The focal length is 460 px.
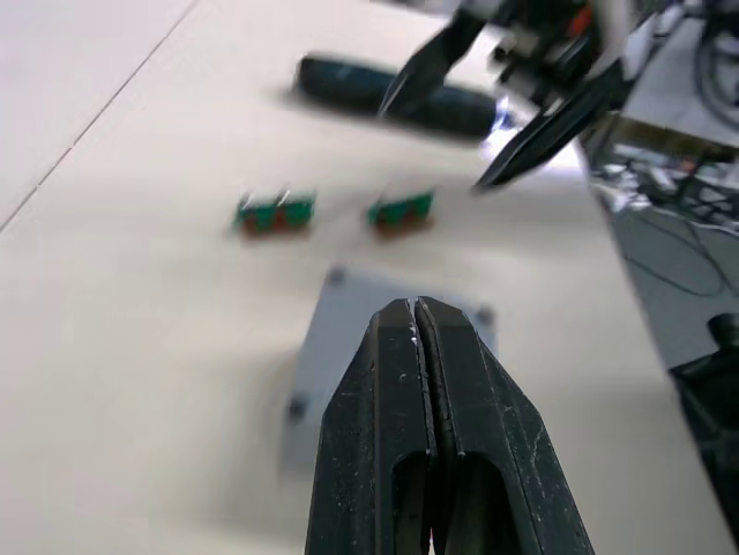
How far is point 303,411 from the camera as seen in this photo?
0.440ft

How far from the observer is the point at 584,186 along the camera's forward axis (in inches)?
13.69

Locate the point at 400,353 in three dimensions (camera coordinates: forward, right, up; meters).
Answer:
(0.070, 0.005, -0.012)

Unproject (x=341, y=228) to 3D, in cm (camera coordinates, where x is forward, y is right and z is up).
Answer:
(27.5, -1.8, 3.0)

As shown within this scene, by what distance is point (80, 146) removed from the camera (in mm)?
277

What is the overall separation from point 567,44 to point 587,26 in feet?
0.037

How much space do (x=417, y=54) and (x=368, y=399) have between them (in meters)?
0.256

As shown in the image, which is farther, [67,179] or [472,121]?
[472,121]

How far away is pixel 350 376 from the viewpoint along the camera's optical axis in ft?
0.234

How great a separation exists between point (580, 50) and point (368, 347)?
22.5 centimetres

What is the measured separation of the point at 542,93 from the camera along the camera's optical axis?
243mm

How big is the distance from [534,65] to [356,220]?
0.428 ft

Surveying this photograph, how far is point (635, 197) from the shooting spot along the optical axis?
1.439 m

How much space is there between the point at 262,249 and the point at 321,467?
0.206 metres

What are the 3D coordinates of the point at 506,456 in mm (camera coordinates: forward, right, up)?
(56, 17, -22)

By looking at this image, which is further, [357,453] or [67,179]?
[67,179]

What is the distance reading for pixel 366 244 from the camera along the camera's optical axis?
0.889 feet

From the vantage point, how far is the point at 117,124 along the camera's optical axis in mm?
298

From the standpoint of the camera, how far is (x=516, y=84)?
255 mm

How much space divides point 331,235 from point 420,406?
8.47 inches

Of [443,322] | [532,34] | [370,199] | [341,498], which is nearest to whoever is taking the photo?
[341,498]

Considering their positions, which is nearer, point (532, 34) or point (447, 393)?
point (447, 393)

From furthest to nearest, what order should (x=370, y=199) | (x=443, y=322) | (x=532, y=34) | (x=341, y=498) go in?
(x=370, y=199) → (x=532, y=34) → (x=443, y=322) → (x=341, y=498)
